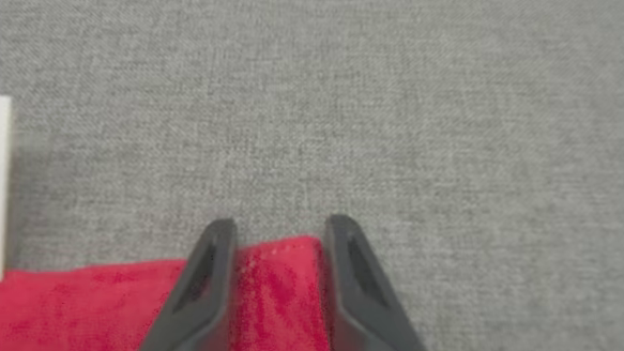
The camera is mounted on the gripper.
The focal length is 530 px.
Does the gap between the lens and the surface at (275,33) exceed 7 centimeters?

Yes.

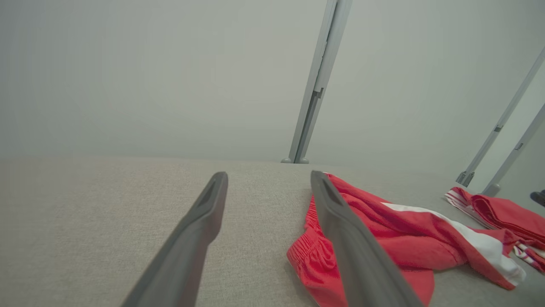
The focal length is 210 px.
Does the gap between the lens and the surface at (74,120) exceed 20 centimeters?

Yes.

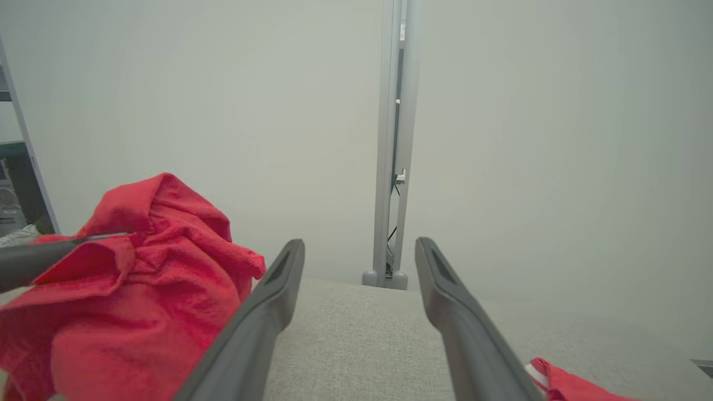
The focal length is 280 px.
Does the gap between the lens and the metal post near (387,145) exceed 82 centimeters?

No.

